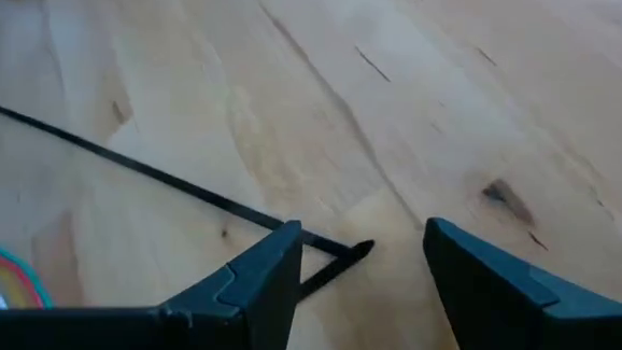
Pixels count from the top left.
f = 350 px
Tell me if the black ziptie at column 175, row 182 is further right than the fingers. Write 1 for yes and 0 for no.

0

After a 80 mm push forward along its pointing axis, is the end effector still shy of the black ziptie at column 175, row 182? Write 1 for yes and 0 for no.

0

